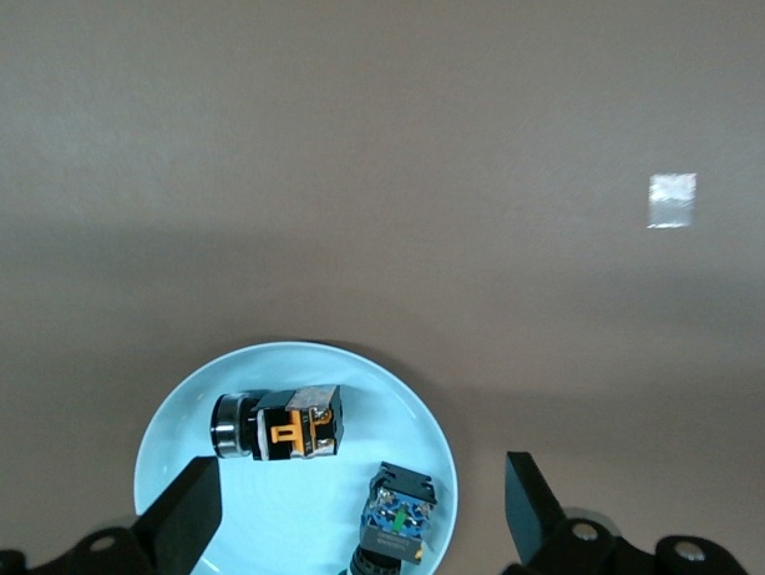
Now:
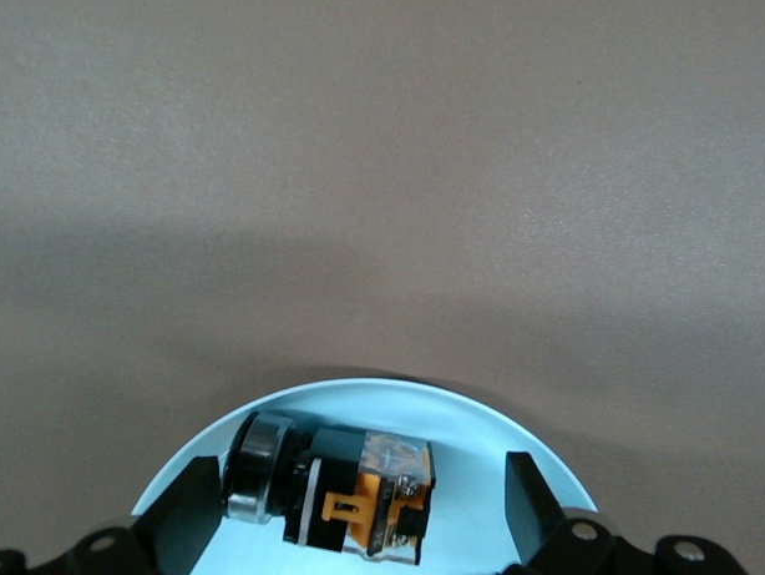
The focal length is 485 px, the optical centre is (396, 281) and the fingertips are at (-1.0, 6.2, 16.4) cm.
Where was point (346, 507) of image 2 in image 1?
[285, 432]
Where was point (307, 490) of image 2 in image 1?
[258, 428]
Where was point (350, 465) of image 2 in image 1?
[280, 408]
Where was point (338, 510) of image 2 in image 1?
[281, 435]
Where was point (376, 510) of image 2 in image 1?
[302, 430]
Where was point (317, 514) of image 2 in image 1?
[269, 441]
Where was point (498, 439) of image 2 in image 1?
[379, 380]
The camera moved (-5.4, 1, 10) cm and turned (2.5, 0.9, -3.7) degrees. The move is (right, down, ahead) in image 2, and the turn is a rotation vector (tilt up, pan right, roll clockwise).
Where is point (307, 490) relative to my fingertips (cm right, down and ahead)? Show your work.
In image 1: (258, 428)
Lens distortion: small
Without the rotation = (258, 428) rotated by (-2.5, -0.9, 3.7) degrees = (238, 442)
Parallax in x = 238 - 307 = -69 px
Pixels from centre = 238 - 396 = -158 px
Depth = (focal length × move right - pixels from centre × move ahead) / parallax = (485 × (-5.4) - (-158) × 10) / (-69) = (-2619 - (-1580)) / (-69) = -1039 / (-69) = 15.1 cm
Right of the camera = (x - centre x) × depth / focal length = (307 - 396) × 15.1 / 485 = -2.8 cm
Down from the camera = (y - centre y) × depth / focal length = (490 - 281) × 15.1 / 485 = 6.5 cm
Offset = (right, down, depth) - fingertips = (-2.8, 6.5, 15.1) - (-1.0, 6.2, 16.4) = (-1.8, 0.3, -1.3) cm
Between the fingers? yes
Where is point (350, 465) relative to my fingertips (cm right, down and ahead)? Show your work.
In image 1: (280, 408)
Lens distortion: small
Without the rotation = (280, 408) rotated by (-2.5, -0.9, 3.7) degrees = (262, 423)
Parallax in x = 262 - 350 = -88 px
Pixels from centre = 262 - 396 = -134 px
Depth = (focal length × move right - pixels from centre × move ahead) / parallax = (485 × (-5.4) - (-134) × 10) / (-88) = (-2619 - (-1340)) / (-88) = -1279 / (-88) = 14.5 cm
Right of the camera = (x - centre x) × depth / focal length = (350 - 396) × 14.5 / 485 = -1.4 cm
Down from the camera = (y - centre y) × depth / focal length = (465 - 281) × 14.5 / 485 = 5.5 cm
Offset = (right, down, depth) - fingertips = (-1.4, 5.5, 14.5) - (-1.0, 6.2, 16.4) = (-0.4, -0.7, -1.9) cm
Between the fingers? yes
